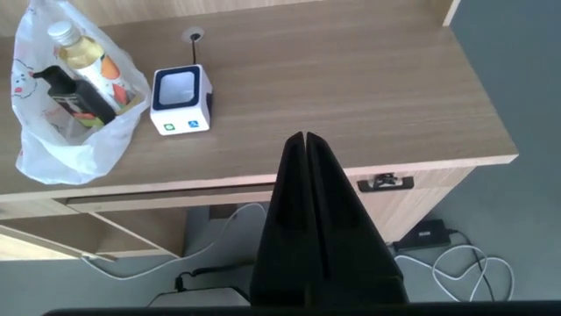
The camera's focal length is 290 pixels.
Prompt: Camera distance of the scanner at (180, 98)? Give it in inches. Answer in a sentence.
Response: The distance from the camera to the scanner at (180, 98) is 20.1 inches.

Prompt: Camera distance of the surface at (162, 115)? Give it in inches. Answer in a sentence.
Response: The distance from the camera to the surface at (162, 115) is 19.8 inches.

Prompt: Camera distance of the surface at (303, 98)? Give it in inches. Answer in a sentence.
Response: The distance from the camera to the surface at (303, 98) is 21.8 inches.

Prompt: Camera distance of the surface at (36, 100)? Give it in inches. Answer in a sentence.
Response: The distance from the camera to the surface at (36, 100) is 19.3 inches.

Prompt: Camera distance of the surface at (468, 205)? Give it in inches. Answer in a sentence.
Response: The distance from the camera to the surface at (468, 205) is 45.2 inches.

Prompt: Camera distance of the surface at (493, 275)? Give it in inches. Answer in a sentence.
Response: The distance from the camera to the surface at (493, 275) is 39.7 inches.

